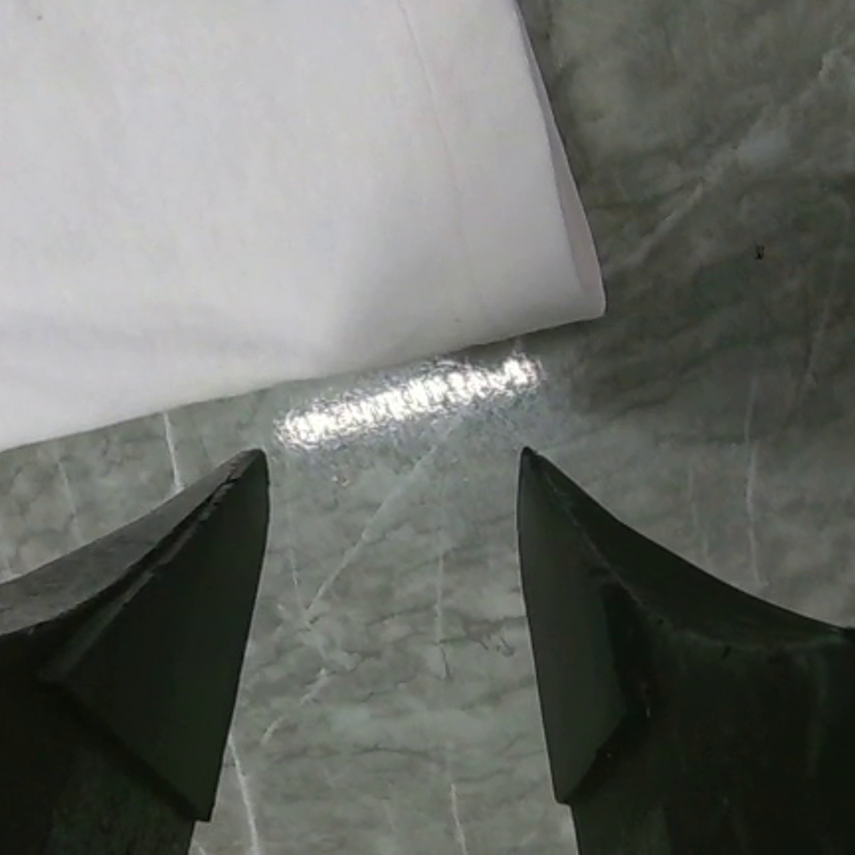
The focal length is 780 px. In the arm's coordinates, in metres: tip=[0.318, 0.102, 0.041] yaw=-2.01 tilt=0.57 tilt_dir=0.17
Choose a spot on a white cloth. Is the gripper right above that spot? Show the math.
White cloth: pixel (113, 163)
Where the gripper would land: (441, 406)
Offset right in the image ≈ -0.079 m
Offset up in the image ≈ 0.050 m
Image right, in the arm's axes = (cos(yaw), sin(yaw)) = (cos(-2.01), sin(-2.01)) = (-0.425, -0.905)
Image up, in the arm's axes = (-sin(yaw), cos(yaw)) = (0.905, -0.425)
Move = offset right × image right + offset up × image up = -0.079 × (-0.425, -0.905) + 0.050 × (0.905, -0.425) = (0.079, 0.050) m
Target = tip + move = (0.318, 0.102) + (0.079, 0.050) = (0.397, 0.152) m
Distance to move = √(0.079² + 0.050²) = 0.093 m
Lined up (within 0.02 m)? 0.093 ≥ 0.02, so no
